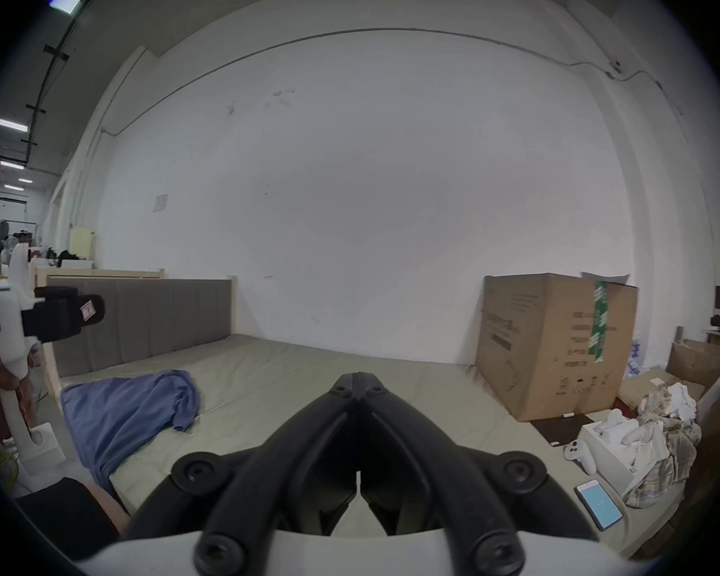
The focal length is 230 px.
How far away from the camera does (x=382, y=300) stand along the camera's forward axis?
4.157 feet

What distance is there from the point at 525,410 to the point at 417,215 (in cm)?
106.6

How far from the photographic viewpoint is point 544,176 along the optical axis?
3.442 feet

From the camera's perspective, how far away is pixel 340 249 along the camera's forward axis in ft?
4.26

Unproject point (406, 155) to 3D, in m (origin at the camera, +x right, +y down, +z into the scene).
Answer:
(0.281, -0.786, 1.216)

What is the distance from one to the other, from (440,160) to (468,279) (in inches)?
28.19

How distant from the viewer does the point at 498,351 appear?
883 mm

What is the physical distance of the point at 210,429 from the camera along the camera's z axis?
1.472ft

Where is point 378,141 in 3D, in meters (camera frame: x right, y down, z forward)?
(0.115, -0.905, 1.243)

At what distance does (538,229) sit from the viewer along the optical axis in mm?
1083

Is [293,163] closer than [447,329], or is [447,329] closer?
[447,329]

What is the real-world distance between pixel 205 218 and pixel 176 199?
1.676 feet

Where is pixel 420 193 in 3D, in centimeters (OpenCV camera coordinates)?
(34.5, -53.5, 121.1)

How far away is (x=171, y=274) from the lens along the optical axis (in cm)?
154.1

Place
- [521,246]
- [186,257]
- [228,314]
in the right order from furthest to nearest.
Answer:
[186,257], [228,314], [521,246]

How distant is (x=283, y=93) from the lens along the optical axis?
1351mm

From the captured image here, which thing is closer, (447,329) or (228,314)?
(447,329)

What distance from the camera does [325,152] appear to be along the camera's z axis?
51.25 inches

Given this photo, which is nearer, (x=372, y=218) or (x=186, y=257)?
(x=372, y=218)

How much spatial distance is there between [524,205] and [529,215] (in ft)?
0.21

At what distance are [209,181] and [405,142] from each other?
1503mm

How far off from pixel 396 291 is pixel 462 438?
2.750ft

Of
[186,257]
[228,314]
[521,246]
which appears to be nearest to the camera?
[521,246]
